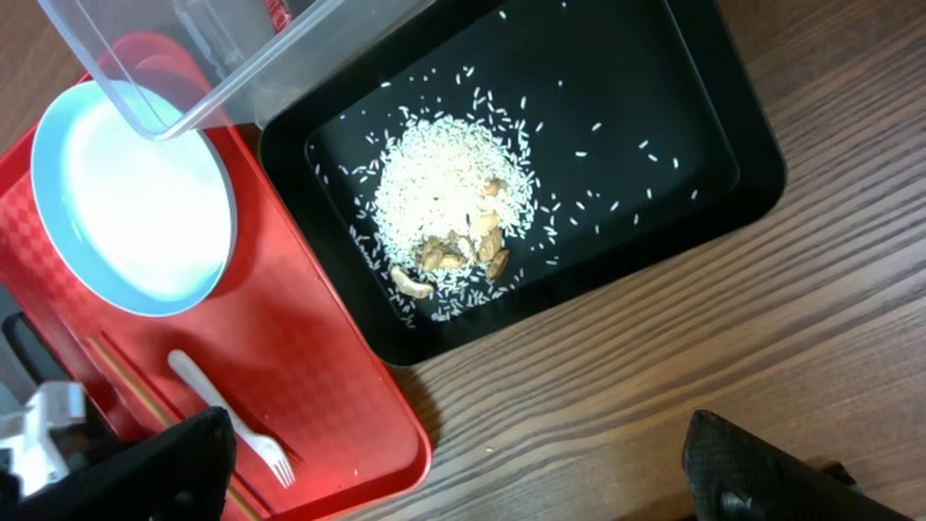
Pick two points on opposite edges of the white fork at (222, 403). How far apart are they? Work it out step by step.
Actual size ≈ 15.9 cm
Edges: (172, 351), (294, 478)
Size in the image = √((294 - 172)² + (478 - 351)²) = 176 px
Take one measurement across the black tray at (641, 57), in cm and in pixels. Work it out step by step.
Actual size ≈ 27.7 cm
Edges: (306, 233), (735, 52)
Size in the image = √((735 - 306)² + (233 - 52)²) = 466 px
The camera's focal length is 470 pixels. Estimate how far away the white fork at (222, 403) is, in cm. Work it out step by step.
Distance = focal length × actual size / size in the image = 470 × 15.9 / 176 = 42.5 cm
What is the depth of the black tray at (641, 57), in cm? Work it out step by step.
Distance = focal length × actual size / size in the image = 470 × 27.7 / 466 = 27.9 cm
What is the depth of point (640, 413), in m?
0.336
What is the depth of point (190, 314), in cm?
40.3
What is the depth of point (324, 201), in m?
0.341
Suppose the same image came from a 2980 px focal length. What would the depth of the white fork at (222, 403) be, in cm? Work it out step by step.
Distance = focal length × actual size / size in the image = 2980 × 15.9 / 176 = 269.2 cm
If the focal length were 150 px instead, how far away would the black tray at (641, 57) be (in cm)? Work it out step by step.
Distance = focal length × actual size / size in the image = 150 × 27.7 / 466 = 8.9 cm
